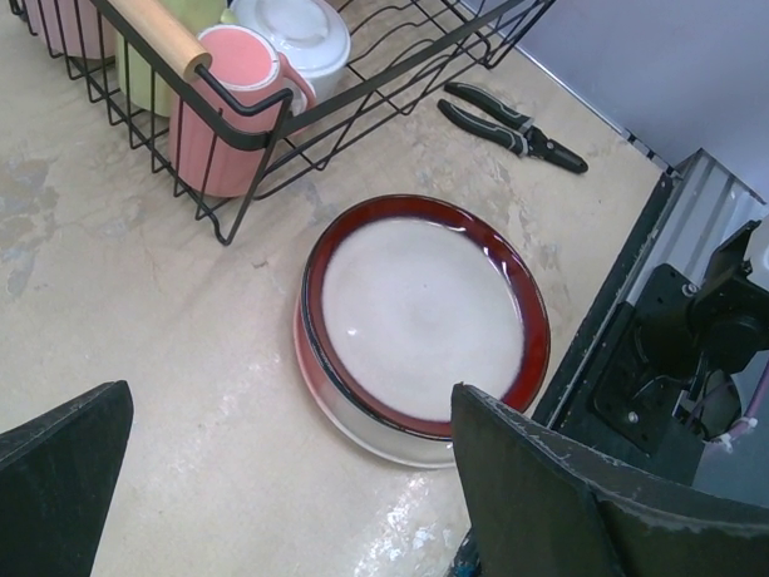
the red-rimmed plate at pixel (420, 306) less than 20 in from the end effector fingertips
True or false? True
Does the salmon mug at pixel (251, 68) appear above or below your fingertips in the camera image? In the camera image, the salmon mug at pixel (251, 68) is above the fingertips.
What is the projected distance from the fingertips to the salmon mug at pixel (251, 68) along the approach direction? 26.4 cm along the approach axis.
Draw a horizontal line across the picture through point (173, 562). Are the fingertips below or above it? In the picture, the fingertips are above point (173, 562).
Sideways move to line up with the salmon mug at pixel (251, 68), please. Approximately 3.4 cm to the left.
